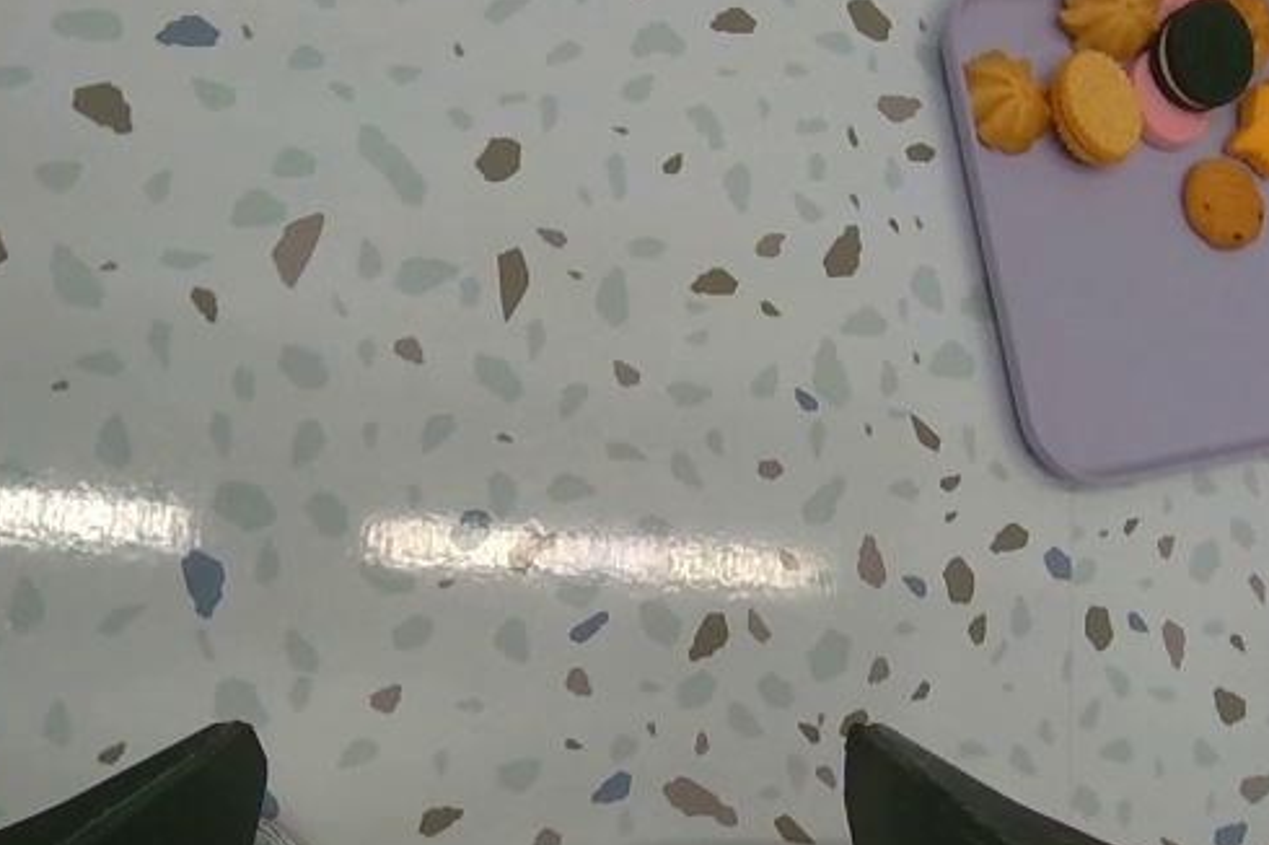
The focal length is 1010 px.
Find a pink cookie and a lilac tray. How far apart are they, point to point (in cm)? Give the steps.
Pink cookie: pixel (1166, 125), depth ~ 44.2 cm
Lilac tray: pixel (1161, 353), depth ~ 44.1 cm
Gap across the image ~ 10.2 cm
Depth gap = 44.2 - 44.1 = 0.1 cm
Total distance = sqrt(gap across the image**2 + depth gap**2) = sqrt(10.2**2 + 0.1**2) = 10.2 cm
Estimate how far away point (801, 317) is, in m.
0.394
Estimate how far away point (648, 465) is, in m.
0.371
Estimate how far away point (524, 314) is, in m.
0.362
